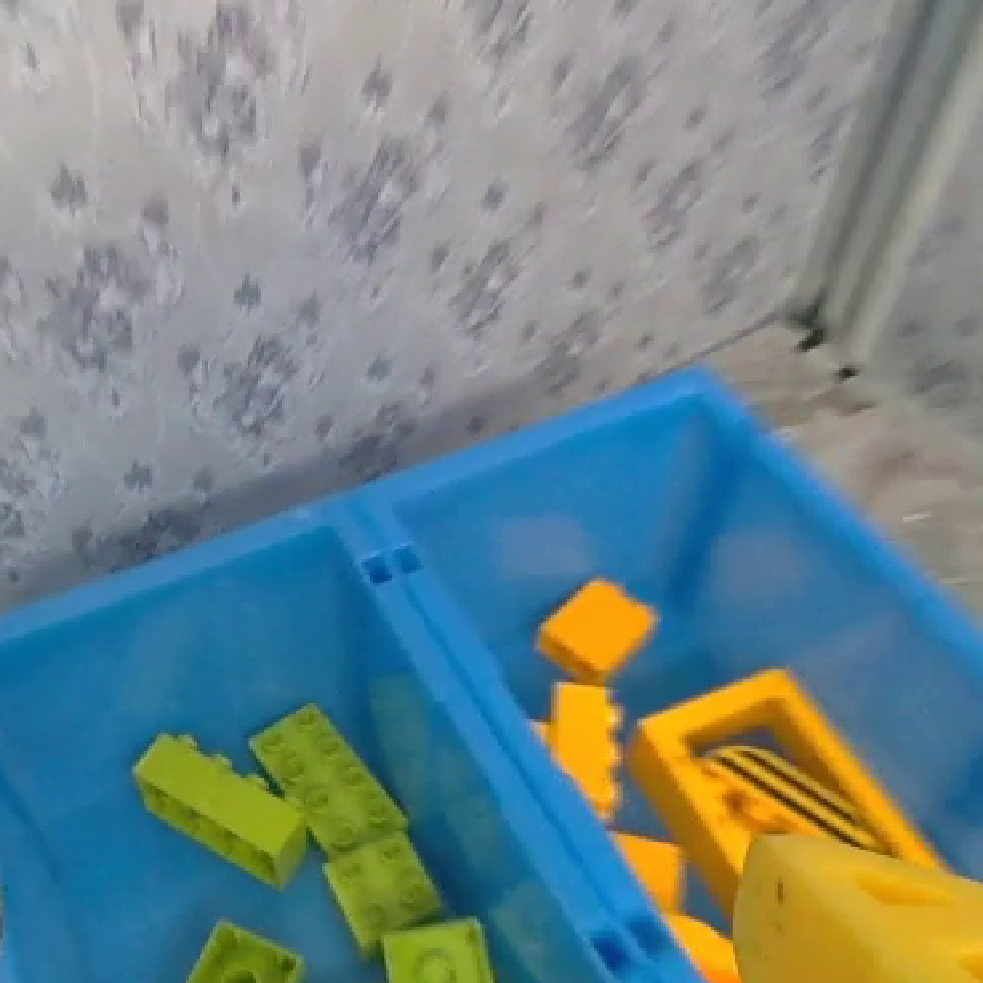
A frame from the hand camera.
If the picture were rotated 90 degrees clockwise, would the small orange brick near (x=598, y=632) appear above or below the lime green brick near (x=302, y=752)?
below
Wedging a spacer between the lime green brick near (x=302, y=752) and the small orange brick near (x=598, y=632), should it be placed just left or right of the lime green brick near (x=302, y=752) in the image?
right
